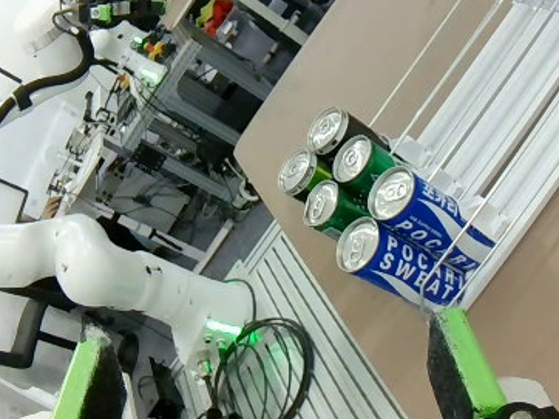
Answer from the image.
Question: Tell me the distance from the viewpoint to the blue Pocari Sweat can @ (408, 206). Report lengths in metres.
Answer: It's 0.468m away.

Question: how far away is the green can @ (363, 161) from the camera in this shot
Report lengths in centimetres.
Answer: 54.0cm, roughly.

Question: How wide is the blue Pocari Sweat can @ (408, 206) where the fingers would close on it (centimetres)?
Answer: Approximately 5.1cm.

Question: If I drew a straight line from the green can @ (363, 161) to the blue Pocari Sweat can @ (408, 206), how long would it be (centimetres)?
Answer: roughly 8.8cm

